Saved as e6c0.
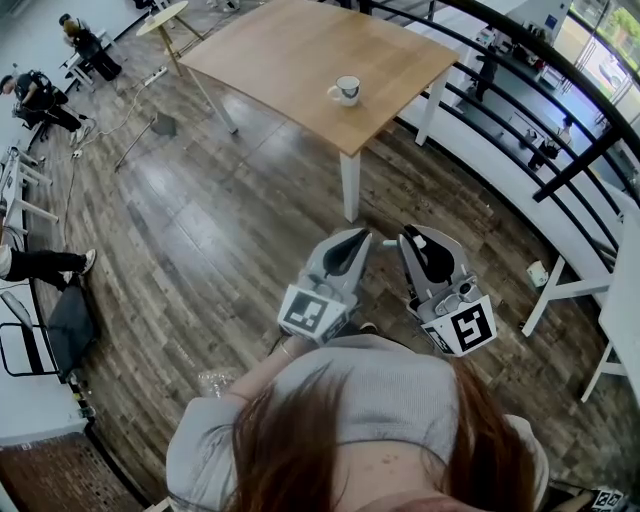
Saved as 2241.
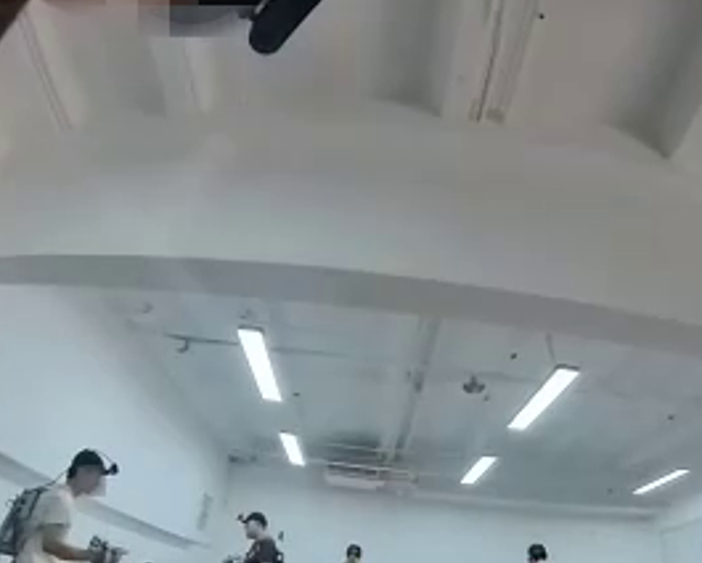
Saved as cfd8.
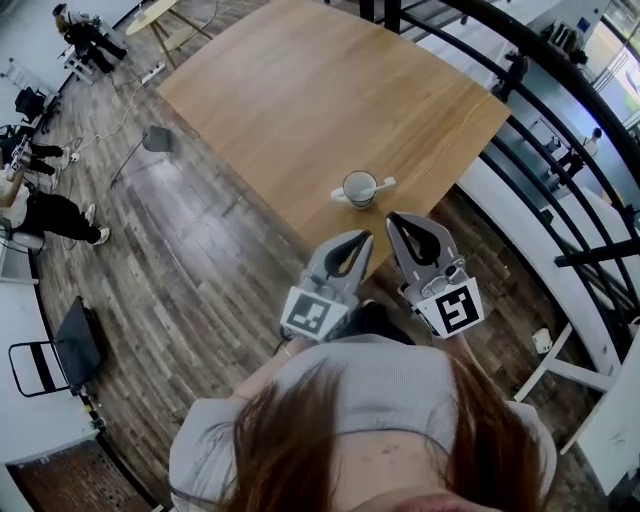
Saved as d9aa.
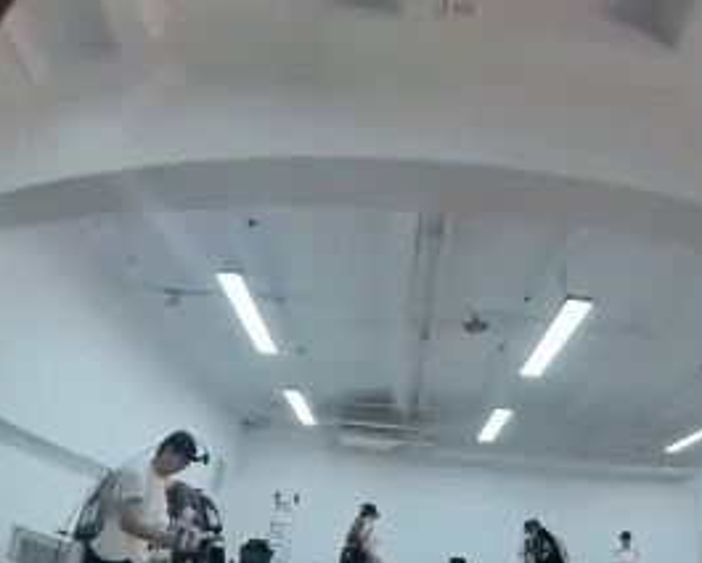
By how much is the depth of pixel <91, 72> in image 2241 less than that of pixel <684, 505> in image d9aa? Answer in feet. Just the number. 5.9
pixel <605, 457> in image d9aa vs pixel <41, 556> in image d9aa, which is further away pixel <605, 457> in image d9aa
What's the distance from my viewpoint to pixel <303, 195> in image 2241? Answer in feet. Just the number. 5.5
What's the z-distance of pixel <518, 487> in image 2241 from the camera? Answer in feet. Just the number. 16.4
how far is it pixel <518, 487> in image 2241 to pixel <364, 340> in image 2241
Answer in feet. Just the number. 11.8
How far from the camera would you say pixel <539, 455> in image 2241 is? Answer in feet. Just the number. 16.8
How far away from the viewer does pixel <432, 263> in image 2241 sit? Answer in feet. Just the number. 4.7
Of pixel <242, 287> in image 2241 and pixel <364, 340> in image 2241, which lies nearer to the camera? pixel <242, 287> in image 2241
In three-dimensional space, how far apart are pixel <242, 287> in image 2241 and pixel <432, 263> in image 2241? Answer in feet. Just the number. 2.3
